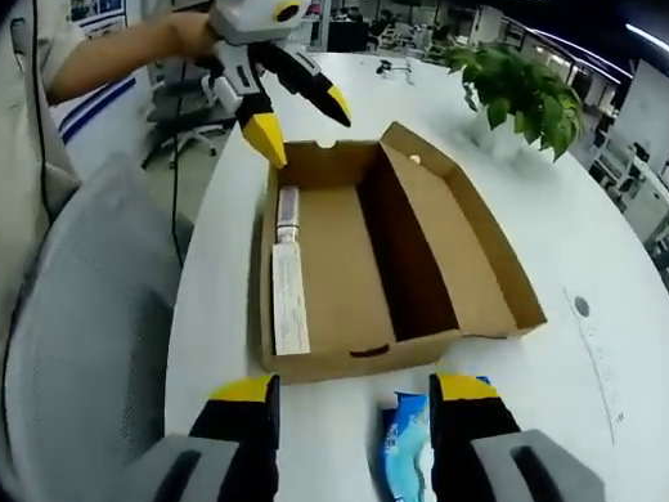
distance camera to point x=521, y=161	58 cm
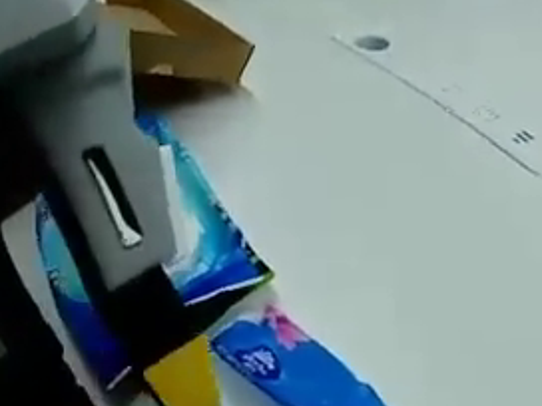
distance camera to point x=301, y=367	16 cm
